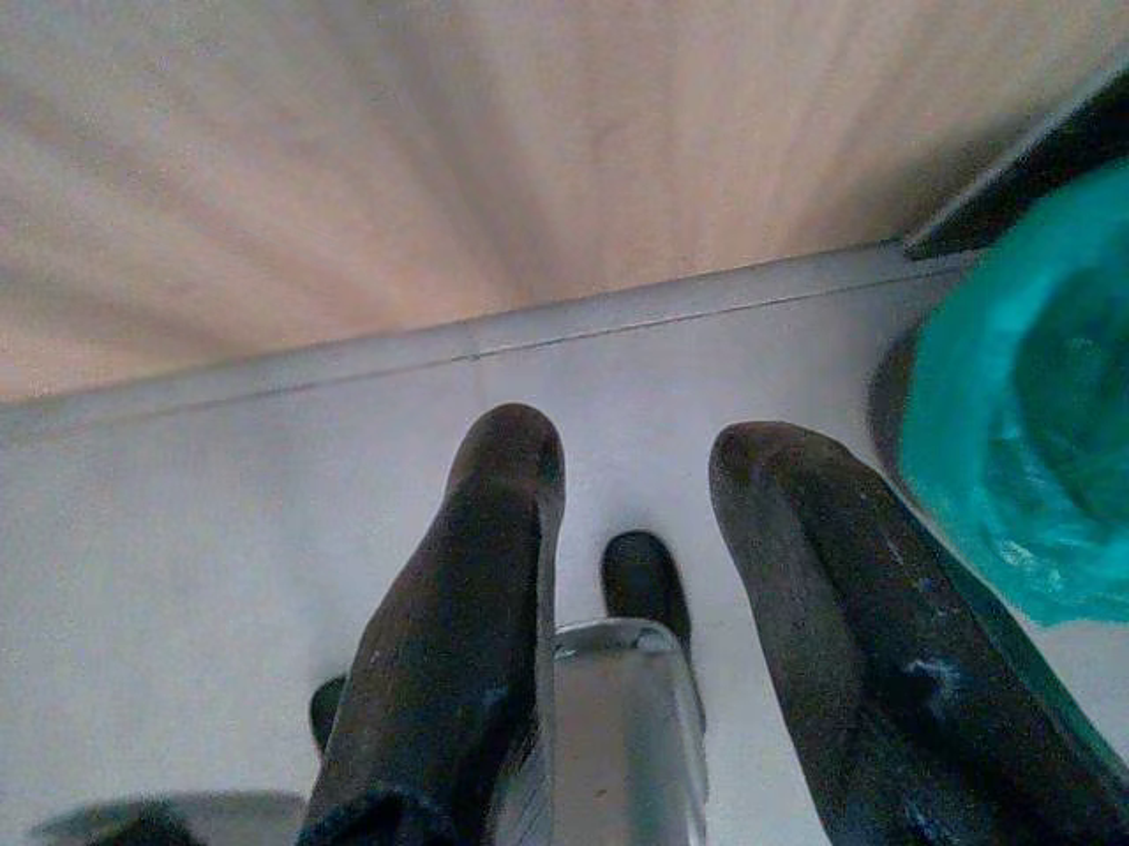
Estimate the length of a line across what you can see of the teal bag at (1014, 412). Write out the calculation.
True size ≈ 24.1 cm
Endpoints: (1014, 228), (1014, 603)
Apparent size = 603 - 228 = 375 px
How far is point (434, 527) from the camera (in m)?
0.07
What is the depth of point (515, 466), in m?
0.08
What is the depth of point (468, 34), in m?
0.26
